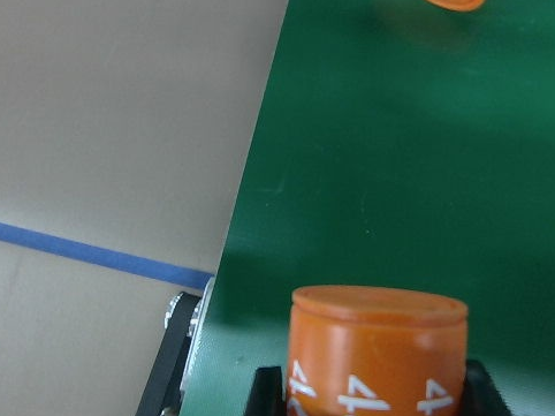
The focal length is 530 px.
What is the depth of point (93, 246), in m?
0.304
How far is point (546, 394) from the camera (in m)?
0.201
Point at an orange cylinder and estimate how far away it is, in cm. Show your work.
Position in the image: (375, 353)
Endpoints: (288, 380), (461, 385)
Size in pixels = sqrt((461 - 288)**2 + (385 - 380)**2) = 173 px
True size ~ 4.4 cm
Depth = focal length * true size / size in pixels = 530 * 4.4 / 173 = 13.5 cm
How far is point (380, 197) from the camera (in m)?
0.217
